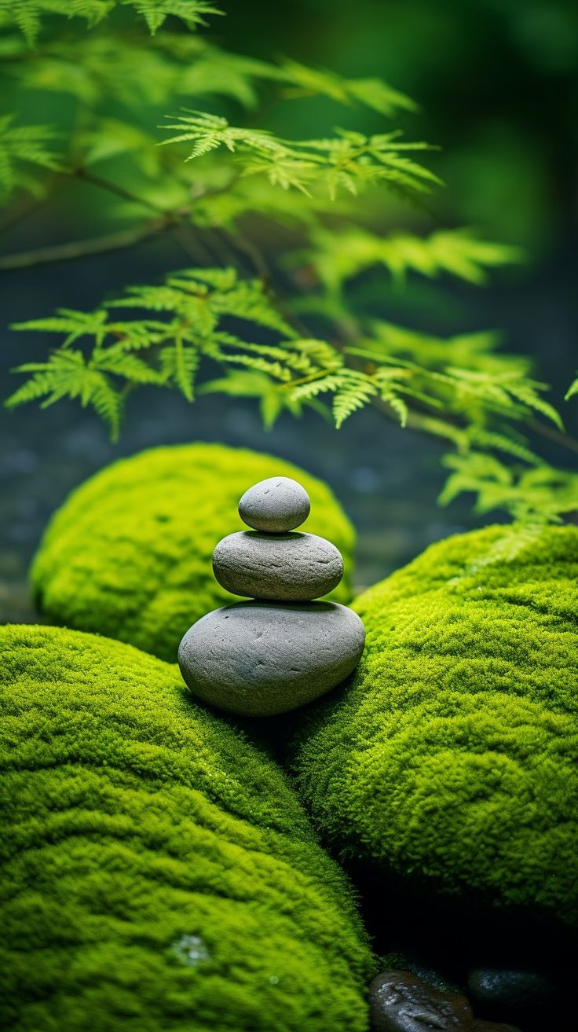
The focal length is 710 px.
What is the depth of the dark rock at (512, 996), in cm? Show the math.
Edges: (467, 991), (558, 997)
True size ≈ 23.1 cm
Size in the image = √((558 - 467)² + (997 - 991)²) = 91 px
Depth = focal length × true size / size in the image = 710 × 23.1 / 91 = 180.2 cm
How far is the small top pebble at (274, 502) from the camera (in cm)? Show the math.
Edges: (238, 505), (310, 505)
True size ≈ 24.6 cm
Size in the image = 310 - 238 = 72 px
Depth = focal length × true size / size in the image = 710 × 24.6 / 72 = 242.6 cm
